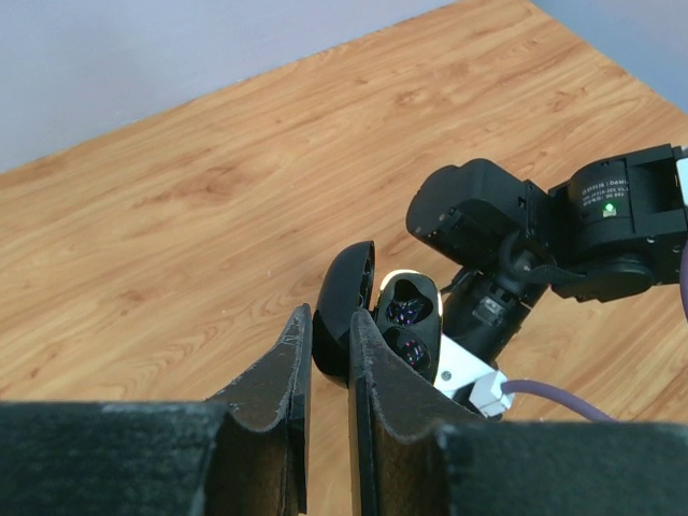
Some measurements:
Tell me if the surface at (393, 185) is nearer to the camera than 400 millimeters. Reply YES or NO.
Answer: NO.
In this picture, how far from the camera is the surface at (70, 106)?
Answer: 550 millimeters.
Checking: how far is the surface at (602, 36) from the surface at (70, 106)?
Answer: 846 millimeters.
